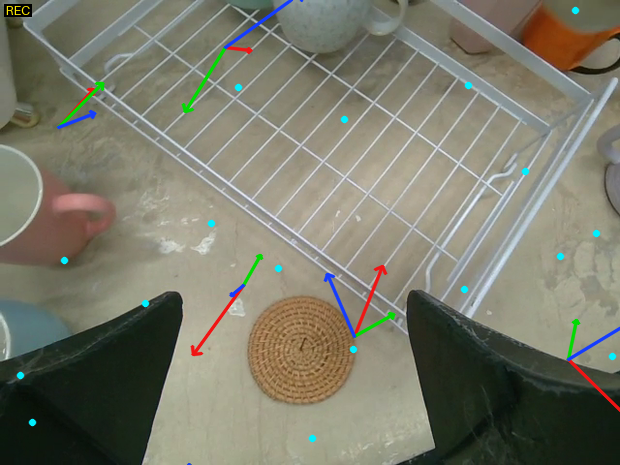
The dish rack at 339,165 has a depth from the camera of 0.405 meters.
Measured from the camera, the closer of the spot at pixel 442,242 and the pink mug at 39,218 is the pink mug at 39,218.
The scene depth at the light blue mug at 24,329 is 0.261 meters.
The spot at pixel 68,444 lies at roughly 0.079 meters from the camera.
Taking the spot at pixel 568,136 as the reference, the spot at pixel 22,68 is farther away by 0.098 meters.
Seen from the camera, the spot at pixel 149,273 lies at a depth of 0.359 meters.
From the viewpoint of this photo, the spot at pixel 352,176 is 0.403 meters away.
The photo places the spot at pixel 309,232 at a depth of 0.384 meters.
